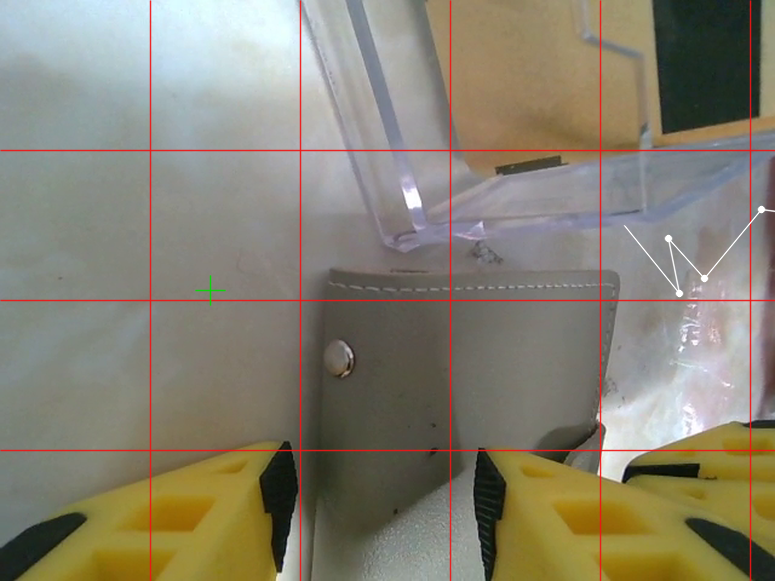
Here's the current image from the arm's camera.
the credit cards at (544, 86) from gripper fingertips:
7.8 cm.
